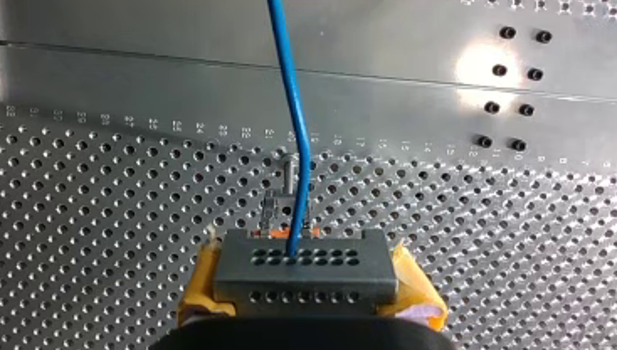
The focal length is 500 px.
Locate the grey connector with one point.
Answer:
(306, 270)

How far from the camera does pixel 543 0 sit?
415 mm

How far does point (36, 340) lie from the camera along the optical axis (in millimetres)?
489

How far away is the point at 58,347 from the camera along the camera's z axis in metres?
0.492

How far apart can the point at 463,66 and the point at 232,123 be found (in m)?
0.199

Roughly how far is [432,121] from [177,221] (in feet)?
0.802

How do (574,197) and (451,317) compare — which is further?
(451,317)

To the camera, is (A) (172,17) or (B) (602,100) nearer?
(A) (172,17)

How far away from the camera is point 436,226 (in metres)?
0.467

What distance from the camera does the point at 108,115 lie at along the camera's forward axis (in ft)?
1.412

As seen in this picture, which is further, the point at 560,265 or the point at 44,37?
the point at 560,265

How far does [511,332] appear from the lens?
0.502 m

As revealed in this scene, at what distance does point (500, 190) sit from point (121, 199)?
341 mm

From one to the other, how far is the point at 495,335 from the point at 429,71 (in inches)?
10.58

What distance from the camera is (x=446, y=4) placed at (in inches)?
16.30

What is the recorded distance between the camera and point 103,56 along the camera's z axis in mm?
417

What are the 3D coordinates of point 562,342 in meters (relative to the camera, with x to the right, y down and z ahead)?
(0.252, 0.166, 0.506)

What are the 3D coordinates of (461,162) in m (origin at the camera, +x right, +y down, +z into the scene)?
(0.135, -0.011, 0.451)
